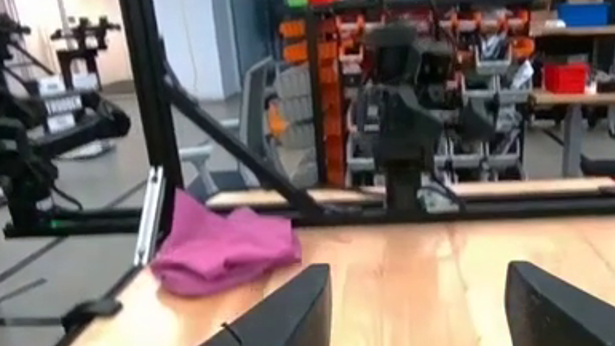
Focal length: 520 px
| point (385, 0) depth from viewpoint | 224 cm |
| point (58, 306) camera range | 246 cm |
| point (216, 56)/point (558, 85) closer to camera | point (558, 85) |
